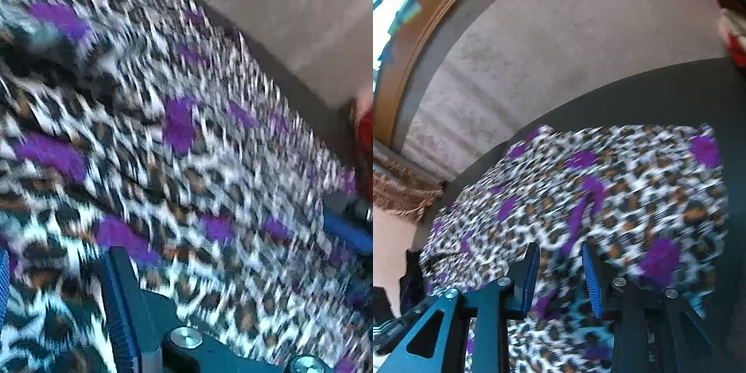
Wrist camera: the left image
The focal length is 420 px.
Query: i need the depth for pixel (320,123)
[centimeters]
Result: 56.6 centimeters.
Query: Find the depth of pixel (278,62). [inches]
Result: 22.6 inches.
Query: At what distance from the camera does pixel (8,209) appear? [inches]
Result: 5.1 inches.
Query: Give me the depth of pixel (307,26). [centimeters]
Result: 54.3 centimeters.
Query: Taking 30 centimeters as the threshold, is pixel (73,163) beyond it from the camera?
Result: No.
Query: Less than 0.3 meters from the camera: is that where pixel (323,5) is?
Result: No.
